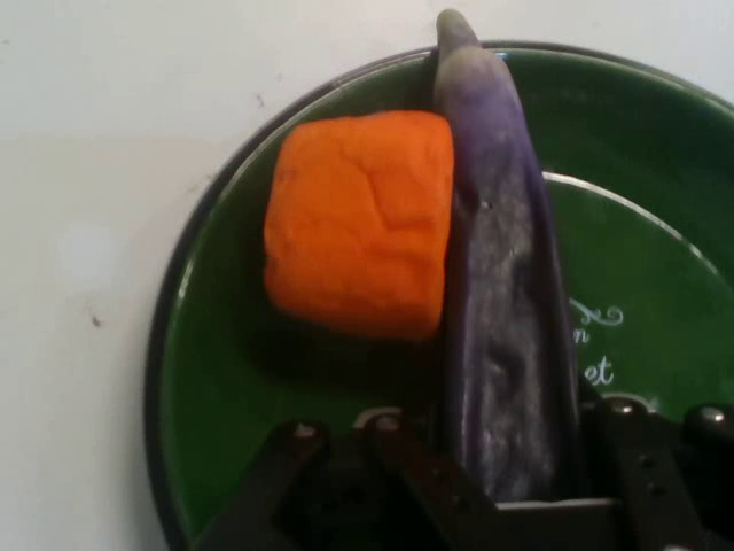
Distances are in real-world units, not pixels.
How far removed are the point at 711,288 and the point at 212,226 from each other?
0.17m

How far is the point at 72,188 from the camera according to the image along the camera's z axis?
226 millimetres

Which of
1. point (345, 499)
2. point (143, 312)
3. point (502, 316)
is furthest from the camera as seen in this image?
point (143, 312)

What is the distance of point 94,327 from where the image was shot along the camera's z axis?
20.7 cm

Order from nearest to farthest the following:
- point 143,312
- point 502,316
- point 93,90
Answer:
point 502,316, point 143,312, point 93,90

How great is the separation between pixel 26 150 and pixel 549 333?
0.584 ft

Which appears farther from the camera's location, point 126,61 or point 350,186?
point 126,61

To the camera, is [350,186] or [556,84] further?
[556,84]

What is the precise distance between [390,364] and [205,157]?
0.10 meters

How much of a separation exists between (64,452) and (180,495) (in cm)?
4.6

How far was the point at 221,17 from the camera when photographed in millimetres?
264

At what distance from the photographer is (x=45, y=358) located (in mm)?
202

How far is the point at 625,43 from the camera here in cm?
28.3

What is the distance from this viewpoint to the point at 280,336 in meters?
0.21

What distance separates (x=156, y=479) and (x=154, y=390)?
0.074 feet

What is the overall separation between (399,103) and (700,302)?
0.391ft

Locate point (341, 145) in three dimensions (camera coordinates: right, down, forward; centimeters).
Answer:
(-0.6, -3.2, 16.9)

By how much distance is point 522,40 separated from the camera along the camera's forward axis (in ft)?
0.91

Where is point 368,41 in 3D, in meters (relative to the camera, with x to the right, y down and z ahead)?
(0.000, -0.089, 0.268)

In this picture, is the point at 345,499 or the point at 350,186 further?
the point at 350,186

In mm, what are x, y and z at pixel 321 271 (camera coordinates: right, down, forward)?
(-11, -1, 160)

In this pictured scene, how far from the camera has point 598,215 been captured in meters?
0.24

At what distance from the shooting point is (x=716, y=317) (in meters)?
0.23
